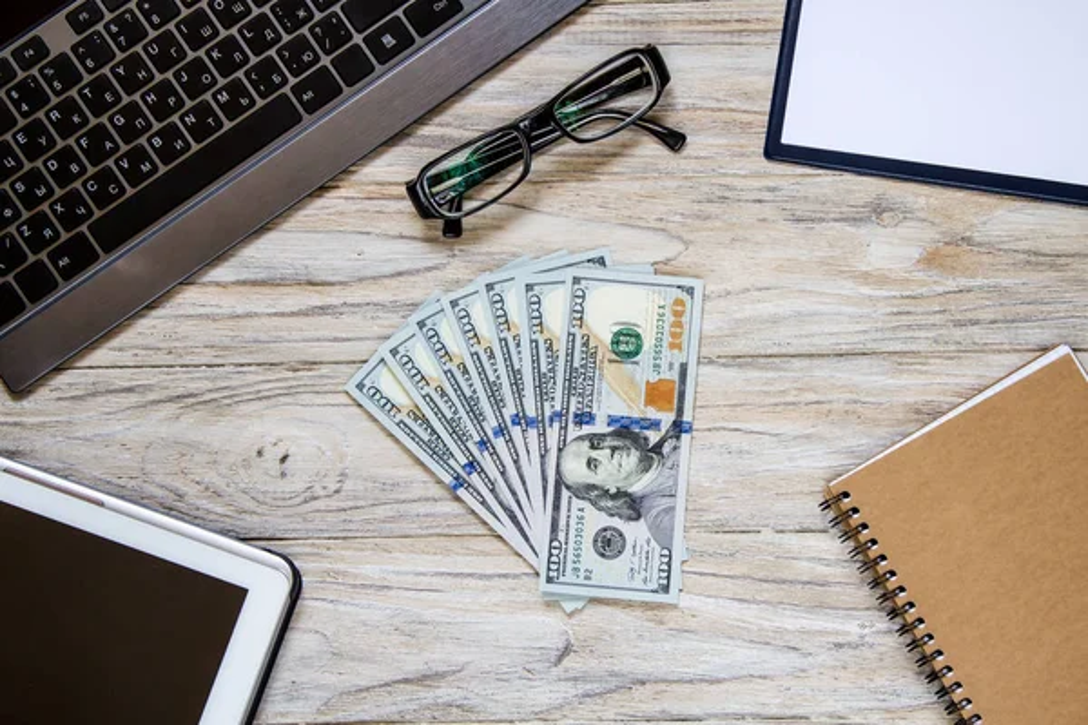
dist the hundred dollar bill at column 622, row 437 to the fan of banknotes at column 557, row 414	3.4 cm
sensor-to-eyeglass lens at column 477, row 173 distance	79.0 cm
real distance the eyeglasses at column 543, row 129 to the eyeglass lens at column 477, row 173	3.8 cm
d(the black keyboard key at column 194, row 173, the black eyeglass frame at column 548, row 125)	16.9 cm
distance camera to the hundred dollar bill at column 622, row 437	79.6 cm
